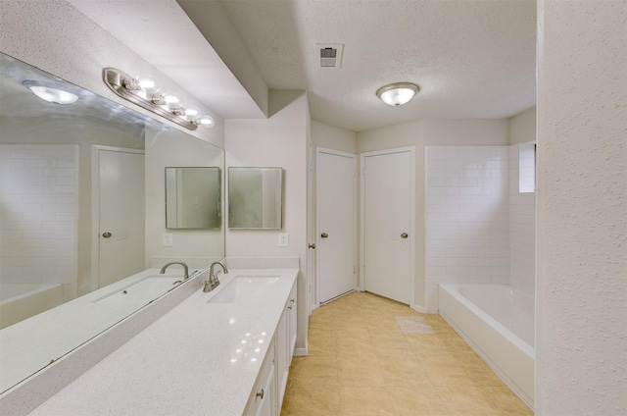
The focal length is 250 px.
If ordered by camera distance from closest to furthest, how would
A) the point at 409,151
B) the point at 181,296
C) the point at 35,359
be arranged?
the point at 35,359
the point at 181,296
the point at 409,151

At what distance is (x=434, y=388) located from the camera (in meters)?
1.84

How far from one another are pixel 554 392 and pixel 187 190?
5.98ft

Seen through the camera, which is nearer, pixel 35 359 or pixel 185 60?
pixel 35 359

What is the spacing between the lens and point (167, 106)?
137 cm

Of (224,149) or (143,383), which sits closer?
(143,383)

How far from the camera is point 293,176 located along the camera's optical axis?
2158 millimetres

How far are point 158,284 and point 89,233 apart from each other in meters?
0.51

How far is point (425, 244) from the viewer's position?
307cm

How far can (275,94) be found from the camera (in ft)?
7.13

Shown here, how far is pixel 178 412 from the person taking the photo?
0.72 m

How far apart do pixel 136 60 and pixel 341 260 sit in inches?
116

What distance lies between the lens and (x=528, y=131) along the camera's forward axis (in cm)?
276

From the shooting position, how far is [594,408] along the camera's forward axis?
388 mm

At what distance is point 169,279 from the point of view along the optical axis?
142cm

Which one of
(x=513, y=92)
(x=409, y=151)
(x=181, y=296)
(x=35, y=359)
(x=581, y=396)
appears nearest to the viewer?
(x=581, y=396)

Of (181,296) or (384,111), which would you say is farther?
(384,111)

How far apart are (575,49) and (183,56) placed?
1.40 meters

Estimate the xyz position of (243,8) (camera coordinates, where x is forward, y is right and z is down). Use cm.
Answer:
(133, -37, -105)

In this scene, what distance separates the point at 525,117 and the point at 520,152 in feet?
1.25

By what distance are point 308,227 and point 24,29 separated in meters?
1.92

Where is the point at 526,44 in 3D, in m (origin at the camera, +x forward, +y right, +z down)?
(1.64, 1.39, -1.06)

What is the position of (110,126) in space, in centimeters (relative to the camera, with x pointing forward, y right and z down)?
(102, -82, -33)
